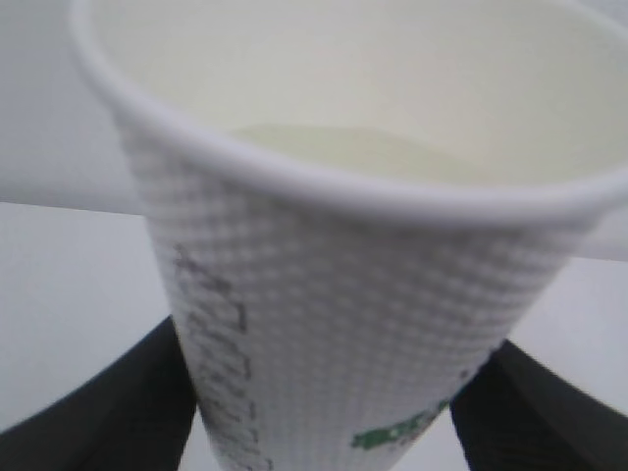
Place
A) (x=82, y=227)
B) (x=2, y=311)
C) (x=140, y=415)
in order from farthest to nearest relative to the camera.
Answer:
(x=82, y=227)
(x=2, y=311)
(x=140, y=415)

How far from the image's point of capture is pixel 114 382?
0.085 meters

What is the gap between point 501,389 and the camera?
0.088m

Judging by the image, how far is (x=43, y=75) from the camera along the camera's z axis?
0.334 meters

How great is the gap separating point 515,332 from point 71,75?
342 mm

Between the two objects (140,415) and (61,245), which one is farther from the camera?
(61,245)

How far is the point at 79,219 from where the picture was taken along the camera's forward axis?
36.8 cm

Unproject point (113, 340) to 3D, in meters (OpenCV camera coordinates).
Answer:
(-0.113, 0.068, 0.274)

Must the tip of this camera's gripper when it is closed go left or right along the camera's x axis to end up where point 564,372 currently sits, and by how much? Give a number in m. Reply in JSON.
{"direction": "right", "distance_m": 0.145}

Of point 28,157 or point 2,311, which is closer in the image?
point 2,311

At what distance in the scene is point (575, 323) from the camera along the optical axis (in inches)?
12.75

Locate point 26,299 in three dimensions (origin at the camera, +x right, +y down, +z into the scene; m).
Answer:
(-0.173, 0.048, 0.294)

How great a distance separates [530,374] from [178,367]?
0.069 metres

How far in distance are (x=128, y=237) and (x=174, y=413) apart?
27.7cm

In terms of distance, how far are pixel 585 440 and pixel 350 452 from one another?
40mm

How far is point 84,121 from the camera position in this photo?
354 mm

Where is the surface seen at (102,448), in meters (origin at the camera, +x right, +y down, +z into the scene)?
(-0.030, 0.033, 0.069)

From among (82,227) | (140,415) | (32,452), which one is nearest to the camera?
(32,452)

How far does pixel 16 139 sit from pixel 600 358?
42.9 centimetres

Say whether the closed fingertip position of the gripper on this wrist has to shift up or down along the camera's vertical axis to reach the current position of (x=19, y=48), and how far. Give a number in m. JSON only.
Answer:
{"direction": "up", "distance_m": 0.149}

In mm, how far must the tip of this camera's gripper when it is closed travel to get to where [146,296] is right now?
215

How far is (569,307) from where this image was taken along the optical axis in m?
0.337

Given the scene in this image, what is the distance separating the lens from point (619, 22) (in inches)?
11.64

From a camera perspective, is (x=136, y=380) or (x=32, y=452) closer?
(x=32, y=452)

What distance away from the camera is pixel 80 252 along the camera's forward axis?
336 millimetres

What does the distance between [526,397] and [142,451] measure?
66 millimetres

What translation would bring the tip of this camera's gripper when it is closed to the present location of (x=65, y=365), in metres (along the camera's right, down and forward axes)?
(-0.134, 0.042, 0.137)
